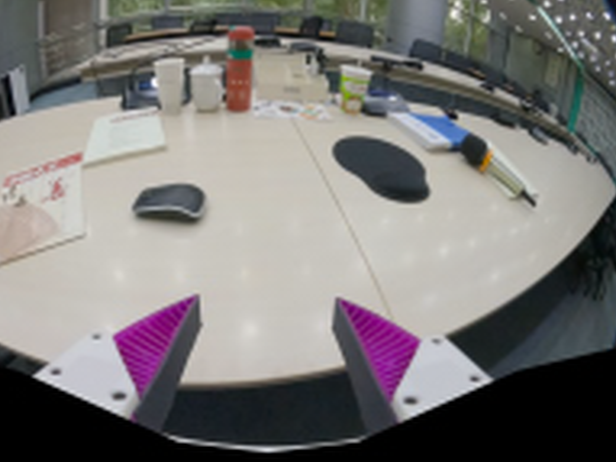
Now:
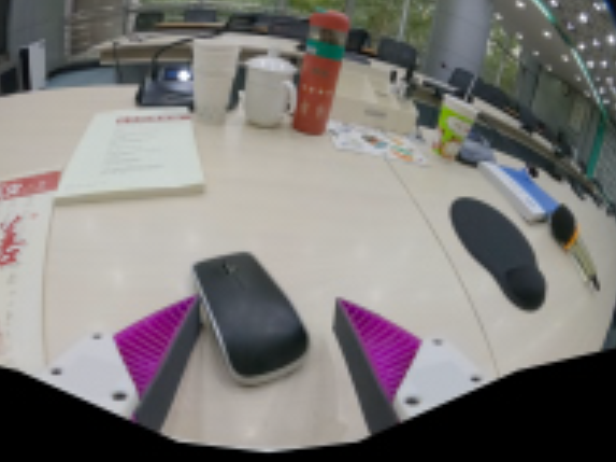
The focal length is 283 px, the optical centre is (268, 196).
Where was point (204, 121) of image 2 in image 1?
[168, 113]
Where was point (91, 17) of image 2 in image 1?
[64, 37]
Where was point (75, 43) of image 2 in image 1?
[51, 64]
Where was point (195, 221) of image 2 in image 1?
[161, 162]
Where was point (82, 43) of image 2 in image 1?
[57, 63]
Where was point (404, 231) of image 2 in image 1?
[288, 156]
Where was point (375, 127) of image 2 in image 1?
[294, 100]
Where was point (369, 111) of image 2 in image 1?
[287, 89]
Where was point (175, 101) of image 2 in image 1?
[149, 103]
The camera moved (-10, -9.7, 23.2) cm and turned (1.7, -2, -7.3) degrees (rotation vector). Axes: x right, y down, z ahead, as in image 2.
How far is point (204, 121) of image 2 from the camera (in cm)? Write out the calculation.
Same point in image 1: (168, 113)
Lens distortion: too large to triangulate
Estimated depth: about 46.7 cm
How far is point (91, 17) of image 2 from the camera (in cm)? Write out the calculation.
Same point in image 1: (64, 37)
Lens distortion: too large to triangulate
Estimated depth: about 357.0 cm
